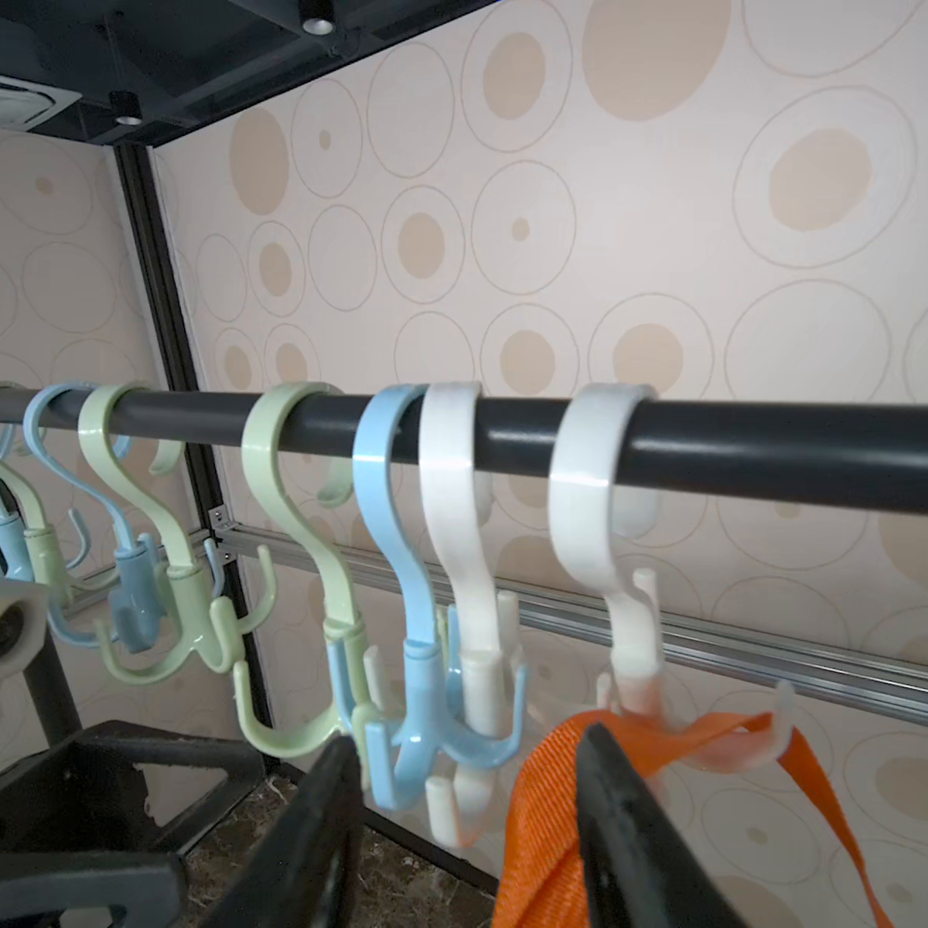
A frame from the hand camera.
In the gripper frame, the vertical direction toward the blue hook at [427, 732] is down.
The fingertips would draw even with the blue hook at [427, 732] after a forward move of 44 mm.
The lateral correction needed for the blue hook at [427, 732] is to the left.
